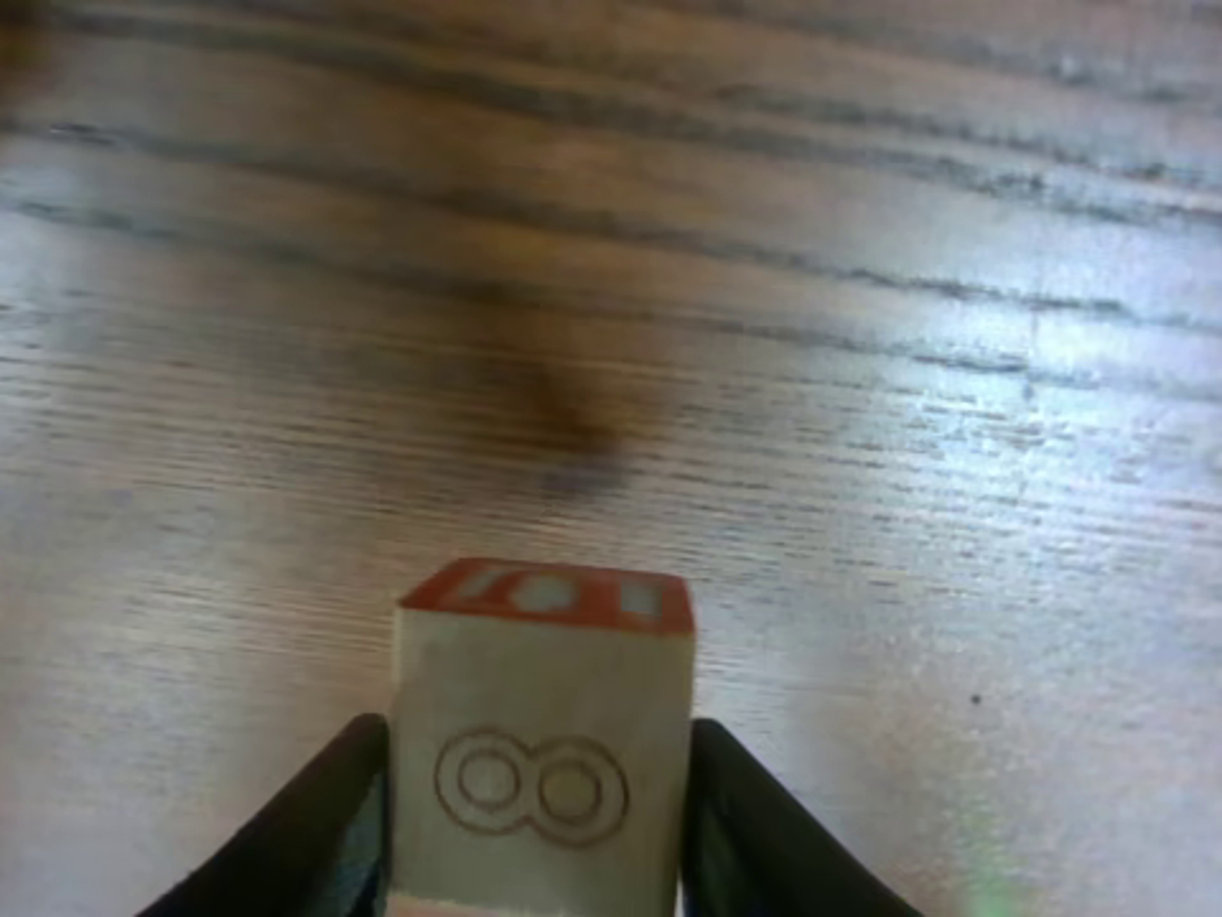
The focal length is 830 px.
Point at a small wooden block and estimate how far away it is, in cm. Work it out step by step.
Pixel: (543, 648)
Edge pixels: (392, 733), (687, 741)
Span in pixels = √((687 - 392)² + (741 - 733)²) = 295 px
Real span ≈ 2.9 cm
Depth = focal length · real span / span in pixels = 830 · 2.9 / 295 = 8.2 cm
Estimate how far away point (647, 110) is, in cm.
7.8
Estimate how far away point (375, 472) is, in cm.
11.4
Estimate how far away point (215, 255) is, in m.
0.092
